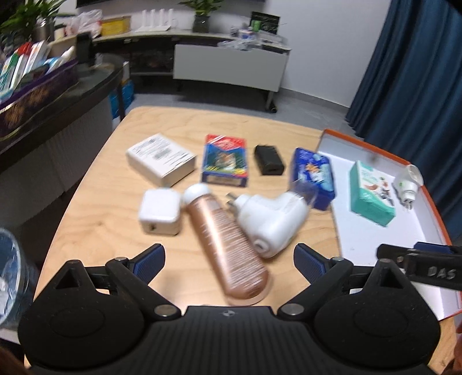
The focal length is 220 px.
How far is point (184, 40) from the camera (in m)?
0.963
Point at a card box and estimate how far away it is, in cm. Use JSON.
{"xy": [225, 161], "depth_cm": 27.5}
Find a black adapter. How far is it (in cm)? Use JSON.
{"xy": [268, 159], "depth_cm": 29.0}
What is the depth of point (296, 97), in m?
1.581
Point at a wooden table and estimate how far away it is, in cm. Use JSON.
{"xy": [95, 219], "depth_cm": 20.7}
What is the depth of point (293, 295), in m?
0.189
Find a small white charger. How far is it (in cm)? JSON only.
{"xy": [160, 211], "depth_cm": 19.8}
